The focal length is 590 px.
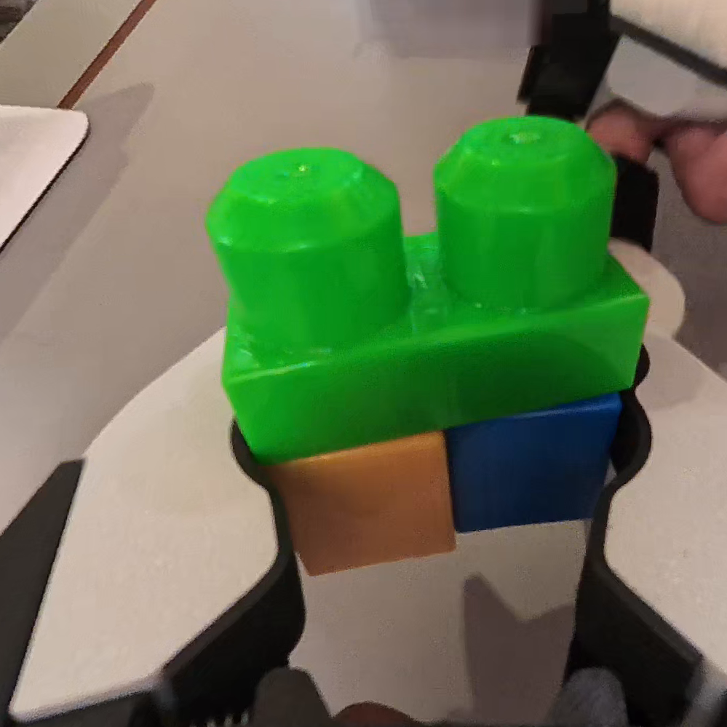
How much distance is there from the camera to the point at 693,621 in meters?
0.06

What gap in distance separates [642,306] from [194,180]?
0.34 metres

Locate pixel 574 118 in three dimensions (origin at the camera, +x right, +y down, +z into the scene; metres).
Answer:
(0.063, -0.071, 0.162)

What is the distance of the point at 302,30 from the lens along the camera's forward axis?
0.41m

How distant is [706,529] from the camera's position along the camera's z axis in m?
0.07

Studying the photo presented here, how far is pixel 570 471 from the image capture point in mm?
106

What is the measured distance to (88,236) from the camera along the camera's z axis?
39.8cm

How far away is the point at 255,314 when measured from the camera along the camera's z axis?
0.287 feet

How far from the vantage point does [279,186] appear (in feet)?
0.27

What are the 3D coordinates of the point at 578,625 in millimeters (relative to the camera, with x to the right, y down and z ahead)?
(30, 35, 75)

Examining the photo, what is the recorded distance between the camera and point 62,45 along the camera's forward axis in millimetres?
549

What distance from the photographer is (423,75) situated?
0.34m

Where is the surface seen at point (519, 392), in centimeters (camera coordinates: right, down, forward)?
(2.7, 0.5, 9.3)
